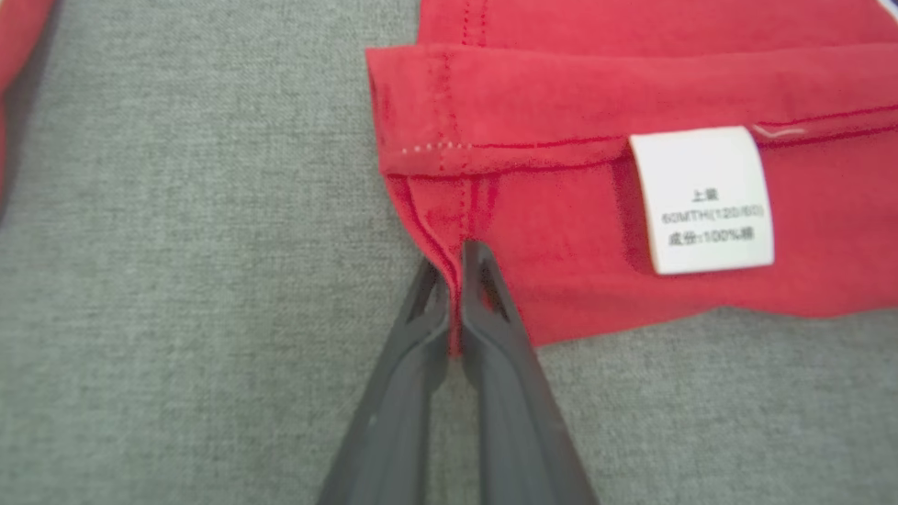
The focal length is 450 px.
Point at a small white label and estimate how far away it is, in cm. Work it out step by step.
Location: (702, 178)
Endpoints: (694, 131), (713, 270)
Size in pixels = √((713 - 694)² + (270 - 131)²) = 140 px
Physical size ≈ 3.0 cm
Depth = focal length × physical size / size in pixels = 450 × 3.0 / 140 = 9.6 cm
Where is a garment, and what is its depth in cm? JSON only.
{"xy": [808, 17], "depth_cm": 12.3}
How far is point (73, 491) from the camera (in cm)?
8.0
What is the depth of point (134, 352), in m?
0.088
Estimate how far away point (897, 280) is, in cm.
9.9
